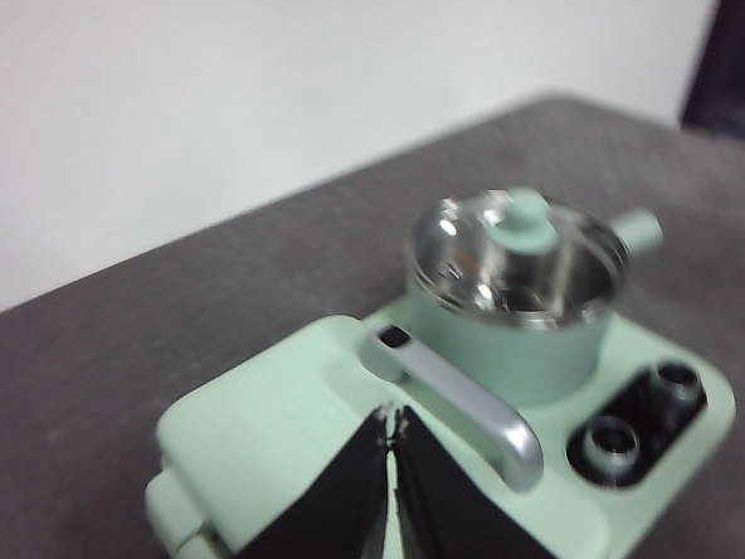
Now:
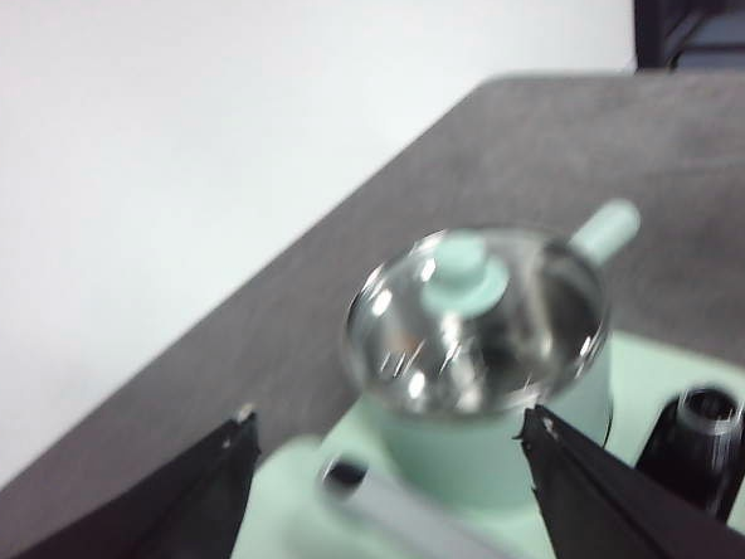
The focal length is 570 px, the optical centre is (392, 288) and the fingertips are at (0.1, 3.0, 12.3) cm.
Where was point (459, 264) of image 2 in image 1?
[525, 210]
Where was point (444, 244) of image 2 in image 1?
[513, 195]
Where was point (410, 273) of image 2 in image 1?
[478, 209]
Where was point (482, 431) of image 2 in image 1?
[505, 331]
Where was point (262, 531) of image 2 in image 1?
[307, 367]
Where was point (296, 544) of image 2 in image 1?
[337, 381]
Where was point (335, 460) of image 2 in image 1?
[385, 326]
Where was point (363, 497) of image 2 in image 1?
[410, 351]
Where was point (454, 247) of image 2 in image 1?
[525, 197]
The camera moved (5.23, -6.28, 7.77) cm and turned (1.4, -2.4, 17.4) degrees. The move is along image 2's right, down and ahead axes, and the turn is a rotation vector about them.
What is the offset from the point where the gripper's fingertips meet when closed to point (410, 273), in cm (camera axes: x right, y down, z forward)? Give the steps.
Match in image 1: (478, 209)
Lens distortion: small
With the camera's turn undone = (478, 209) rotated by (-1.4, 2.4, -17.4) degrees = (476, 197)
Shift in y = 197 − 273 = -76 px
Pixels from centre = 197 − 288 = -91 px
Depth = (focal length × move down − pixels from centre × move ahead) / shift = (570 × (-6.28) − (-91) × 7.77) / (-76) = (-3579.6 − (-707.07)) / (-76) = -2872.53 / (-76) = 37.8 cm
Right of the camera = (x − centre x) × depth / focal length = (410 − 392) × 37.8 / 570 = 1.2 cm
Down from the camera = (y − centre y) × depth / focal length = (273 − 288) × 37.8 / 570 = -1.0 cm
Offset = (right, down, depth) − fingertips = (1.2, -1.0, 37.8) − (0.1, 3.0, 12.3) = (1.1, -4.0, 25.5) cm
Is that point where the fingertips would close? no
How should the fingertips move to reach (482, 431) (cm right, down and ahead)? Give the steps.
Match in image 1: (505, 331)
Lens distortion: small
With the camera's turn undone = (505, 331) rotated by (-1.4, 2.4, -17.4) degrees = (540, 305)
Shift in y = 305 − 431 = -126 px
Pixels from centre = 305 − 288 = 17 px
Depth = (focal length × move down − pixels from centre × move ahead) / shift = (570 × (-6.28) − 17 × 7.77) / (-126) = (-3579.6 − 132.09) / (-126) = -3711.69 / (-126) = 29.5 cm
Right of the camera = (x − centre x) × depth / focal length = (482 − 392) × 29.5 / 570 = 4.7 cm
Down from the camera = (y − centre y) × depth / focal length = (431 − 288) × 29.5 / 570 = 7.4 cm
Offset = (right, down, depth) − fingertips = (4.7, 7.4, 29.5) − (0.1, 3.0, 12.3) = (4.6, 4.4, 17.2) cm
Is that point where the fingertips would close? no
